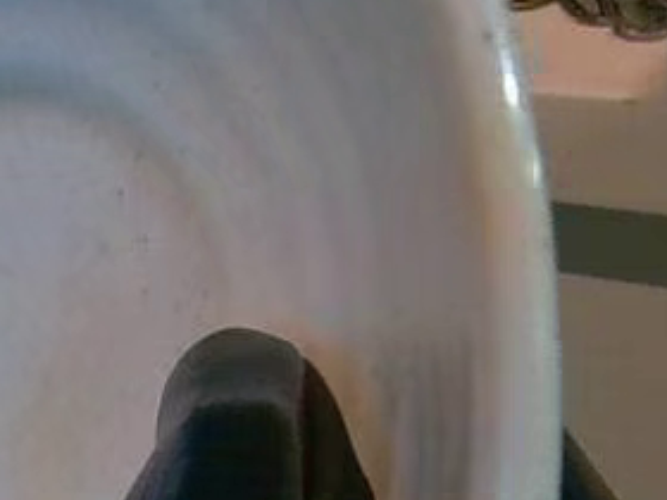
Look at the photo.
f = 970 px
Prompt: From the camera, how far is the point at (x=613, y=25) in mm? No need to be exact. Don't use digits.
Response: two hundred eighty-six millimetres

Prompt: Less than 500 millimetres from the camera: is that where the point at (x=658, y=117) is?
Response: yes

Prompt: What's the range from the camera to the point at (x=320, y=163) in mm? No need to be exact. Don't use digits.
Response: ninety-three millimetres

